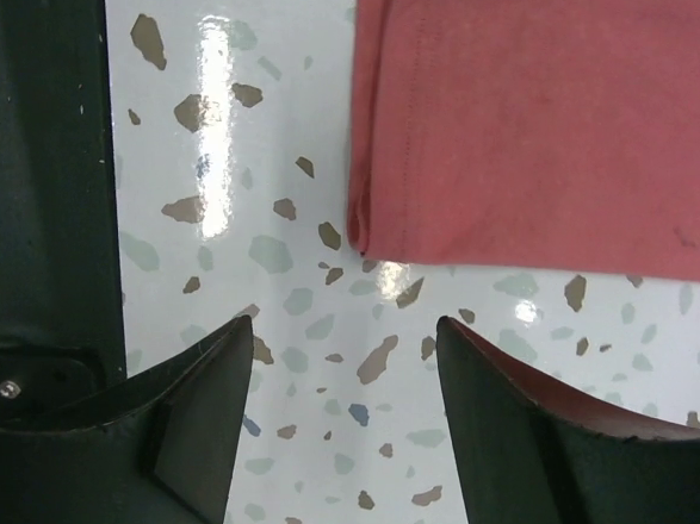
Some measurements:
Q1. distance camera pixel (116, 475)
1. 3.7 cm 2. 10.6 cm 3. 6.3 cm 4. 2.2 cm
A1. 3

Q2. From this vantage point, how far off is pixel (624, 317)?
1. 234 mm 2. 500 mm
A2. 1

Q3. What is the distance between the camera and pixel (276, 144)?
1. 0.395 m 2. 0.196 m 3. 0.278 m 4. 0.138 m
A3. 2

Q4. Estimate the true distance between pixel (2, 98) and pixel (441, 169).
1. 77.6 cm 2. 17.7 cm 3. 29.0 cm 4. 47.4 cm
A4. 2

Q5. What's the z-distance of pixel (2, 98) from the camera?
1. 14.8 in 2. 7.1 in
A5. 2

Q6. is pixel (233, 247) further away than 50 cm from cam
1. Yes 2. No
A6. 2

